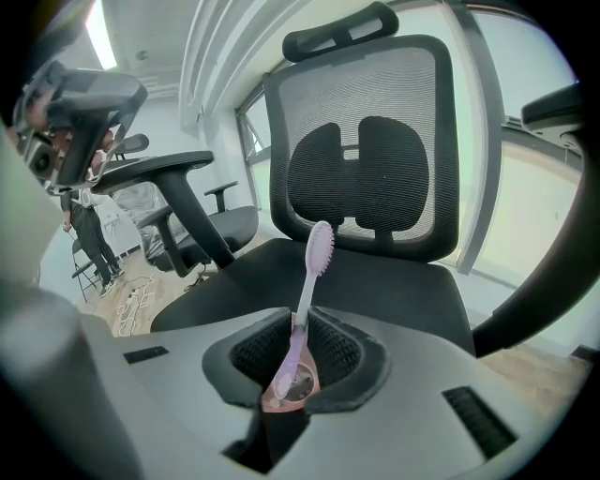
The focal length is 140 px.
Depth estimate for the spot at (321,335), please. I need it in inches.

3.2 inches

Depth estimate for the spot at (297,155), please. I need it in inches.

13.3 inches

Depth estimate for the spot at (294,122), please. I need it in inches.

13.1 inches

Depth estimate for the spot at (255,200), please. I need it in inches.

92.3 inches

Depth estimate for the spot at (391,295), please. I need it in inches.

8.7 inches

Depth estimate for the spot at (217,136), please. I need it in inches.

71.6 inches

